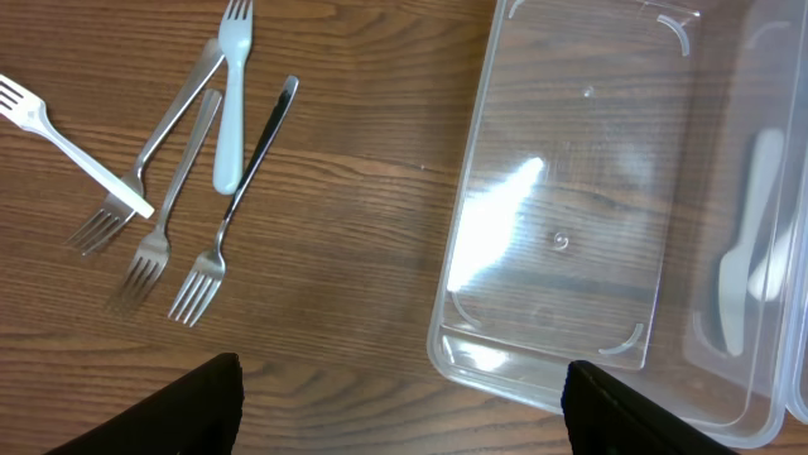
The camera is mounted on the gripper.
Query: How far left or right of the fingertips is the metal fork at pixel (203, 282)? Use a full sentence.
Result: The arm's lateral step to align the jaws with the metal fork at pixel (203, 282) is 15.1 cm left.
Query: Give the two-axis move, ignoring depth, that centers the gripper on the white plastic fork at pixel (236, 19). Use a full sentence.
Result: Getting the TCP in line with the white plastic fork at pixel (236, 19) takes 13.2 cm left and 7.9 cm up.
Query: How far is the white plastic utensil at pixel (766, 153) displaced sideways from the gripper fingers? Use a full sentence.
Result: The lateral move that lines the hand up with the white plastic utensil at pixel (766, 153) is 28.4 cm right.
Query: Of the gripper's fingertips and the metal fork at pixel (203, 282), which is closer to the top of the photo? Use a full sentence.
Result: The metal fork at pixel (203, 282) is closer to the top edge than the gripper's fingertips.
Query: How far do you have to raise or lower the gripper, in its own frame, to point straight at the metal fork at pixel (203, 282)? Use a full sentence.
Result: For the arm to point straight at the metal fork at pixel (203, 282), its up/down shift in gripper coordinates is 9.9 cm down.
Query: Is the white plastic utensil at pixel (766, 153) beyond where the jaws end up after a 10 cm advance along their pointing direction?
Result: Yes
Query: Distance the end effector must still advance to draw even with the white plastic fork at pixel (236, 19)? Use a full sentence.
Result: To be level with the white plastic fork at pixel (236, 19), the gripper must still advance 28.8 cm.
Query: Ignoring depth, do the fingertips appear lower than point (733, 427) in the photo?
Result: No.
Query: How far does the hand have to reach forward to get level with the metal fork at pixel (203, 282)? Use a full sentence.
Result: Measured along the approach axis, the fingertips are short of the metal fork at pixel (203, 282) by 18.6 cm.
